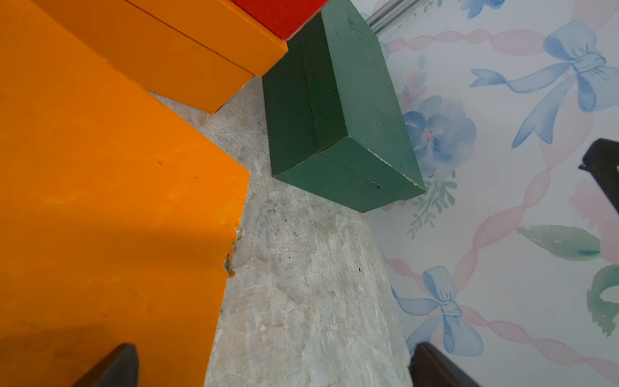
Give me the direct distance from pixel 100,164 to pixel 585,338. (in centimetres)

About 61 cm

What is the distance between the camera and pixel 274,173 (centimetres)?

About 38 cm

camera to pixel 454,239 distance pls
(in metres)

About 0.56 m

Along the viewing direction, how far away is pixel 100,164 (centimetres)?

About 11 cm

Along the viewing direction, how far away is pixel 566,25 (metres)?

About 0.49 m

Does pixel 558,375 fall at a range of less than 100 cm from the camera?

Yes

